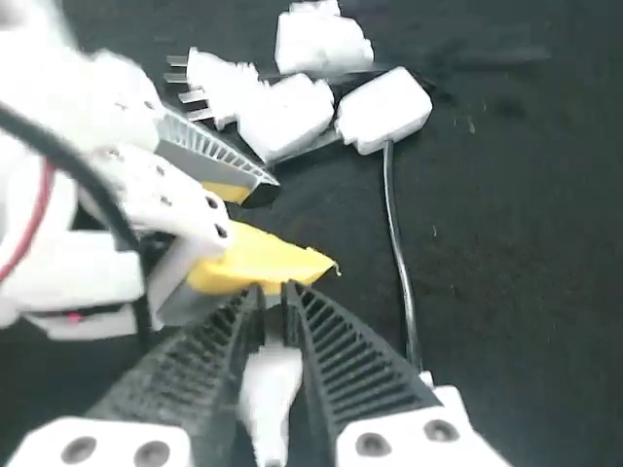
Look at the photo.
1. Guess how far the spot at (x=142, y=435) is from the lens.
7.2 cm.
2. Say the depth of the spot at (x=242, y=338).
10.7 cm.
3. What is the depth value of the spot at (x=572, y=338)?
23.3 cm.
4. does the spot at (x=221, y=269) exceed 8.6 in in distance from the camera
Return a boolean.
False
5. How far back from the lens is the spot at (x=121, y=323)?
10.9 cm.
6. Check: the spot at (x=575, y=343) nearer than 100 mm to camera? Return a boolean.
False
